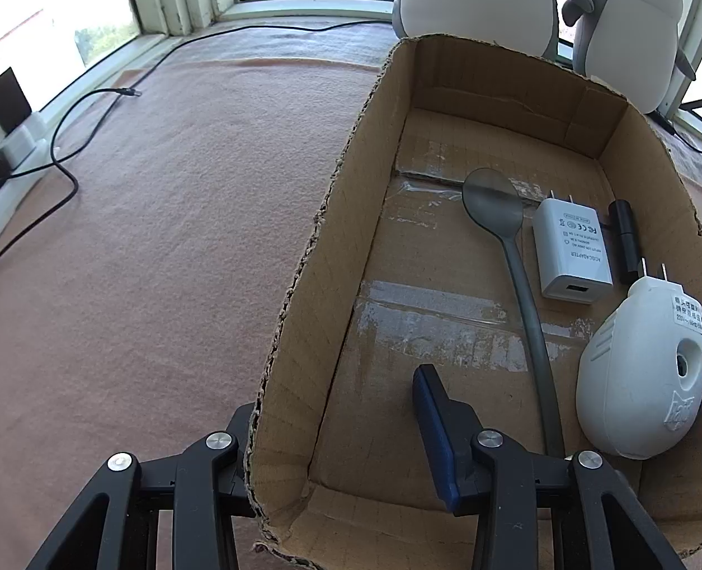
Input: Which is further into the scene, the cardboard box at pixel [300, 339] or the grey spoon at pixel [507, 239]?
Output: The grey spoon.
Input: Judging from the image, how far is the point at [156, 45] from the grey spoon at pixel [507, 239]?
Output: About 54.0 centimeters.
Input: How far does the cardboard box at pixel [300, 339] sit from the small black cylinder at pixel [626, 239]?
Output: About 18.3 centimeters.
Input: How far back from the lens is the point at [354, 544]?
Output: About 7.1 centimeters.
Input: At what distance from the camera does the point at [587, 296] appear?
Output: About 13.6 centimeters.
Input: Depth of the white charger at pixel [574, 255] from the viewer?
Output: About 13.3 centimeters.
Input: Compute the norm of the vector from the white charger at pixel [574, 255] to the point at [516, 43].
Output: About 25.7 centimeters.
